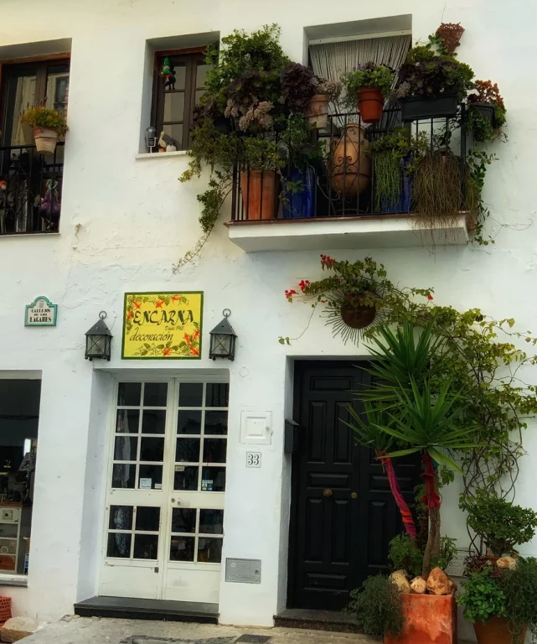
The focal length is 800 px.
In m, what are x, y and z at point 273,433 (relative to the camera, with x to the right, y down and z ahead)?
(0.05, 1.04, 7.37)

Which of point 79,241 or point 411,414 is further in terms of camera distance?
point 79,241

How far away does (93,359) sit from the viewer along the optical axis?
316 inches

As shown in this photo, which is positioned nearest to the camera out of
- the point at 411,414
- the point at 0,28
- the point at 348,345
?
the point at 411,414

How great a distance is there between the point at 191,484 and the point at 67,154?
369 centimetres

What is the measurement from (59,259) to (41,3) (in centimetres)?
293

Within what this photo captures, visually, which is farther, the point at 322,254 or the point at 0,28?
the point at 0,28

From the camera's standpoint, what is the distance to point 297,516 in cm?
748

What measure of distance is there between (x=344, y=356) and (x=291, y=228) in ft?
4.20

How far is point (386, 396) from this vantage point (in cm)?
655

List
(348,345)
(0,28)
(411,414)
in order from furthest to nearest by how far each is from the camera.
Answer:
(0,28), (348,345), (411,414)

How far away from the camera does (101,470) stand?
26.7 feet

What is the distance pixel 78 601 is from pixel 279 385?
286 cm

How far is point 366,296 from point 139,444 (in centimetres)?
285

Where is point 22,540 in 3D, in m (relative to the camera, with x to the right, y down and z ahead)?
(-2.56, 2.27, 8.37)

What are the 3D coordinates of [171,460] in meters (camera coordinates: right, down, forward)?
(-0.97, 1.39, 8.02)

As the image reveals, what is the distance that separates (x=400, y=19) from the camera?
7.74 metres

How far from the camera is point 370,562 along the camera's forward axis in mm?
7205

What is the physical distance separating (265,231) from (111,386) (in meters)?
2.42

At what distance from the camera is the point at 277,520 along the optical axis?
722 centimetres

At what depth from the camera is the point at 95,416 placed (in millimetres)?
8025

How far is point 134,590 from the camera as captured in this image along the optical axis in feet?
25.8
